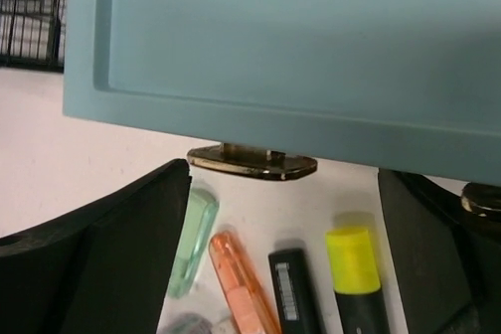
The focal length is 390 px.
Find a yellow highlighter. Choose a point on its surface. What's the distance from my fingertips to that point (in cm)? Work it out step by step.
Where the fingertips would meet: at (283, 164), depth ≈ 14.9 cm
Yellow highlighter: at (349, 245), depth ≈ 21.2 cm
Forward = object depth − fingertip depth = 21.2 − 14.9 = 6.3 cm
Right of the fingertips ≈ 3.3 cm
Down from the fingertips ≈ 5.2 cm
Total distance = √(forward² + right² + down²) = √(6.3² + 3.3² + 5.2²) = 8.8 cm
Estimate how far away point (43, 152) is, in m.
0.38
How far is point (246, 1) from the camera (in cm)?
8.2
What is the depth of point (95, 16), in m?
0.10
